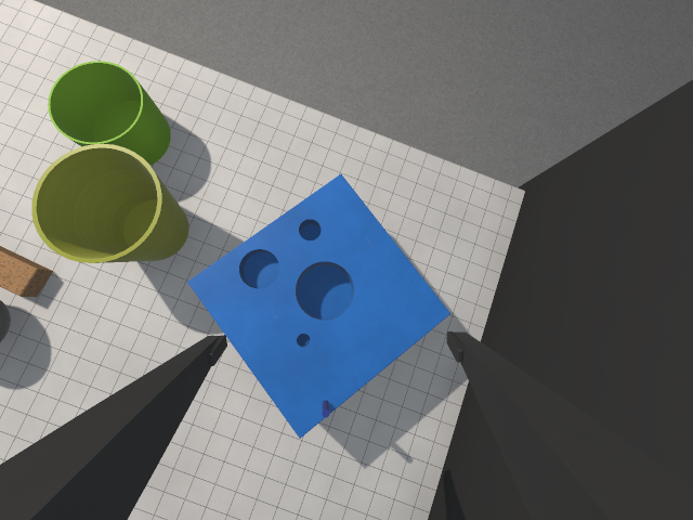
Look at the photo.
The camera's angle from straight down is 9 degrees.
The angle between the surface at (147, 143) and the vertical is 3 degrees.
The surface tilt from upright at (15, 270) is 90 degrees.
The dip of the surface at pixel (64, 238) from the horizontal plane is 80 degrees.
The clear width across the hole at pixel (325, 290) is 4.4 cm.
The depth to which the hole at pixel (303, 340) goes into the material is 0.7 cm.
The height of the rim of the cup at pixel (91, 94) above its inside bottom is 4.7 cm.
